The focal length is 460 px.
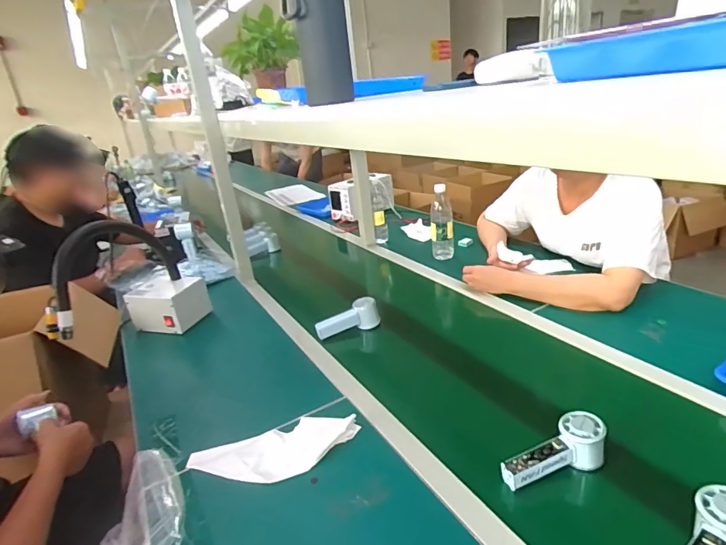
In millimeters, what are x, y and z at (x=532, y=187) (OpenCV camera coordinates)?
(496, -248, 1331)

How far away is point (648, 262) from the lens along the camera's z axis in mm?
1030

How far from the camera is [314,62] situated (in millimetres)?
749

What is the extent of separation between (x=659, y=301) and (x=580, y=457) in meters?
0.571

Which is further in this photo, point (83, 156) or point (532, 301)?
point (83, 156)

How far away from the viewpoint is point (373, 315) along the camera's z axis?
3.513ft

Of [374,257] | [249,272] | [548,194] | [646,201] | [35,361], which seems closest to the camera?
[35,361]

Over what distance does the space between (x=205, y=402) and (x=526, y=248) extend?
40.85 inches

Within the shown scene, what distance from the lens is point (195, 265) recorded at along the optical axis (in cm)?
149.5

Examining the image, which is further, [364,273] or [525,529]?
[364,273]

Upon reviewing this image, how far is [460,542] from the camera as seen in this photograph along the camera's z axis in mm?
549

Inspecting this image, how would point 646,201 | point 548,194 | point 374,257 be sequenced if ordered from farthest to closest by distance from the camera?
point 374,257 → point 548,194 → point 646,201

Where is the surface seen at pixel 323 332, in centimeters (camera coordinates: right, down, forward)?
(-9.0, 13.6, 103.2)

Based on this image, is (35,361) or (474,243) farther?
(474,243)

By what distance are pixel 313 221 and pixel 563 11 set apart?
1507 millimetres

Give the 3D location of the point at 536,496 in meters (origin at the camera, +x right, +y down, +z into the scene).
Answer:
(0.243, 0.313, 0.636)

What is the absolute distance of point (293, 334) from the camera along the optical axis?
3.579ft

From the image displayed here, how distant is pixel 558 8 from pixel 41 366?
1.111 m

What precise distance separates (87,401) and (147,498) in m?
0.524

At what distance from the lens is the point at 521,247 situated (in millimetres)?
1440

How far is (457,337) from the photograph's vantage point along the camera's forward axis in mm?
1512

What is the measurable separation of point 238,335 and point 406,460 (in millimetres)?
575

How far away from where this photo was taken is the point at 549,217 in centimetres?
130.7
